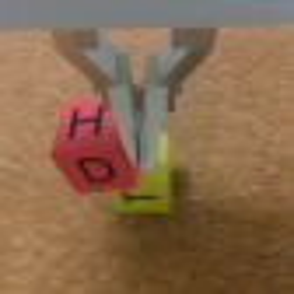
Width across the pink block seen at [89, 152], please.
3.0 cm

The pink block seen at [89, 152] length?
4.6 cm

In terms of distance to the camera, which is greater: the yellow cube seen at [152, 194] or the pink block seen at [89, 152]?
The yellow cube

